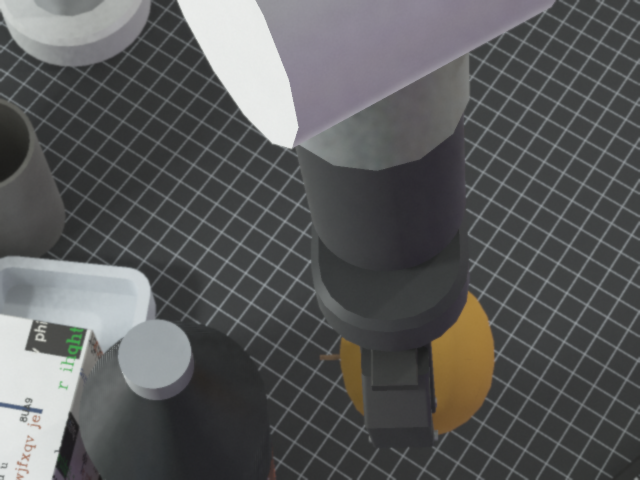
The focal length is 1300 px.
Give the depth of the bottle @ (176, 407) relative to the camera. Give it in centimeters.
55.4
What distance separates the spot at pixel (33, 287) from the camera? Give it in centimeters.
87.9
Is the spot at pixel (562, 397) out past 150 centimetres from the camera? Write 1 for yes and 0 for no.
0
